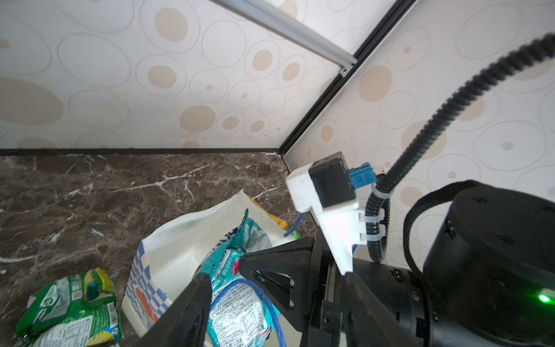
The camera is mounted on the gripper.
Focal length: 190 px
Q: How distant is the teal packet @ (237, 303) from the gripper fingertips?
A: I estimate 12.8 cm.
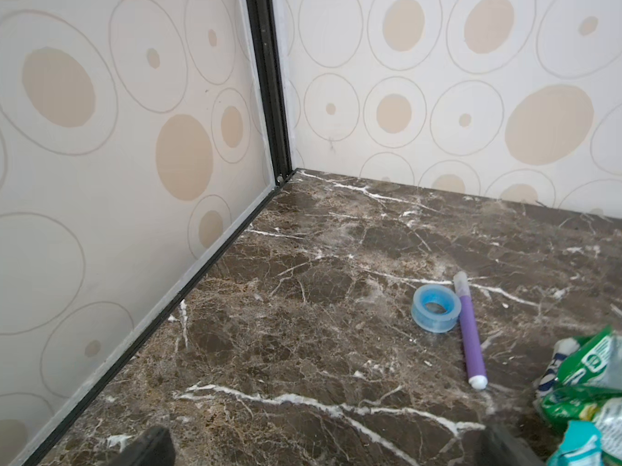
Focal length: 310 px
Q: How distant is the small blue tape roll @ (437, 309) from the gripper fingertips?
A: I estimate 28.0 cm.
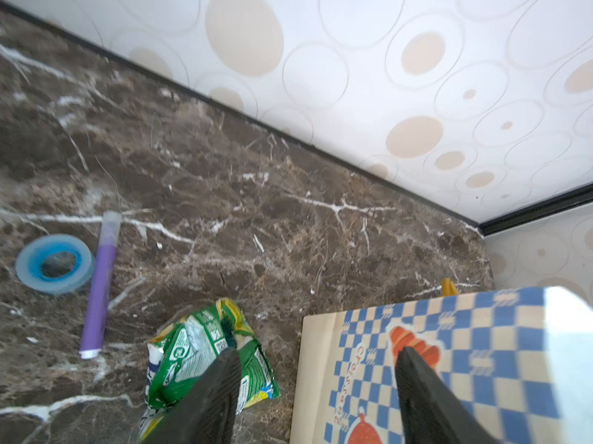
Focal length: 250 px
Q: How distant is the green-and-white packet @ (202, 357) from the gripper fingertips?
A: I estimate 18.8 cm.
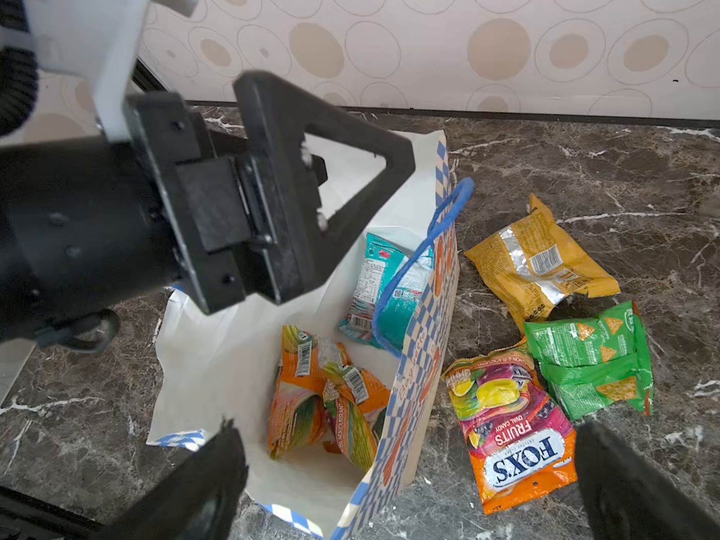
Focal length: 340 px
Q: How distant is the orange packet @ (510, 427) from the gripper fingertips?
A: I estimate 36.9 cm.
